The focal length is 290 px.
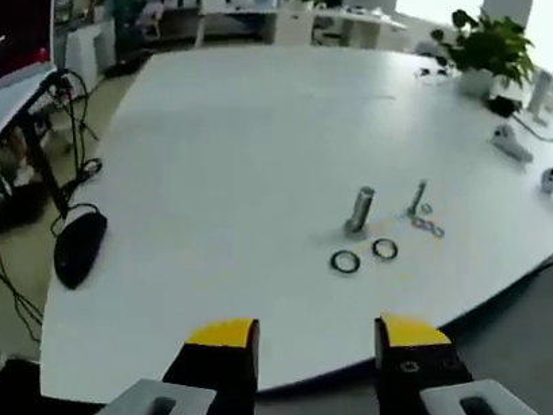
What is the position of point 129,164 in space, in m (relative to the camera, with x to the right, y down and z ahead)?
(-0.268, -0.073, 0.463)

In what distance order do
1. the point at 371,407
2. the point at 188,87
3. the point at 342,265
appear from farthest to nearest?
the point at 188,87, the point at 342,265, the point at 371,407

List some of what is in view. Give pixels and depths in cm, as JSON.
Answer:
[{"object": "white table", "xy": [239, 161], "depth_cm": 47.1}]

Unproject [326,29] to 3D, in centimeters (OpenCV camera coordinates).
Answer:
(73.3, -287.2, 391.3)

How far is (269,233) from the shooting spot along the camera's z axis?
0.362 m

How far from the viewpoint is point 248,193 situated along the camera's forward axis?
1.361 ft

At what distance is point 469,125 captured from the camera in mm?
641

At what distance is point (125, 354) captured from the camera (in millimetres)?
237

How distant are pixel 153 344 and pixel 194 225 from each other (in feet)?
0.545

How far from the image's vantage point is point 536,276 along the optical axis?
0.961 feet

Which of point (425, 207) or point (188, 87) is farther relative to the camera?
point (188, 87)

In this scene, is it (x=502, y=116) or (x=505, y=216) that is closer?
(x=505, y=216)

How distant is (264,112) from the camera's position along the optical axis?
0.606 metres

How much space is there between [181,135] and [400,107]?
0.550 m

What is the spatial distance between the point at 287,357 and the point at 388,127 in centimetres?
52.0

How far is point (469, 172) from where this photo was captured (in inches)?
18.54

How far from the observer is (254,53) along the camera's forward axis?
39.28 inches

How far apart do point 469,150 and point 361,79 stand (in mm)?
439
